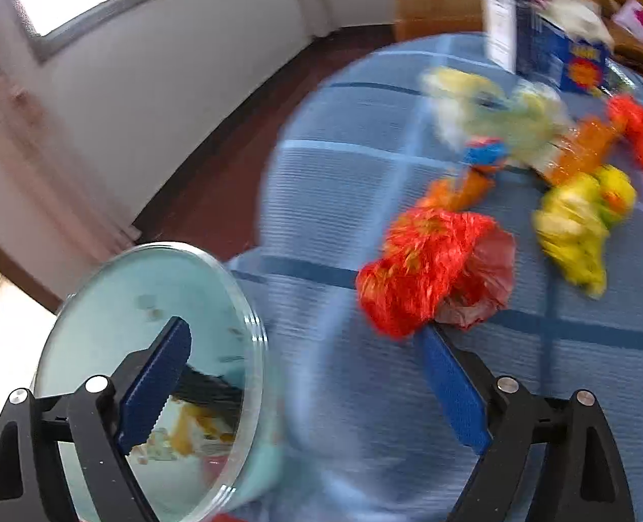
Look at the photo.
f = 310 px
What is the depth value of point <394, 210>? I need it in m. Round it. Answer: 0.17 m
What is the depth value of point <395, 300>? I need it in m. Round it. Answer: 0.11 m
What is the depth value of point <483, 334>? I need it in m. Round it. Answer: 0.12 m
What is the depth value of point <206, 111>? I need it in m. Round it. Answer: 1.33 m
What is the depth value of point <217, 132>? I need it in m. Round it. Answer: 1.42 m
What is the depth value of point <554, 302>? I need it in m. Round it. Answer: 0.13 m
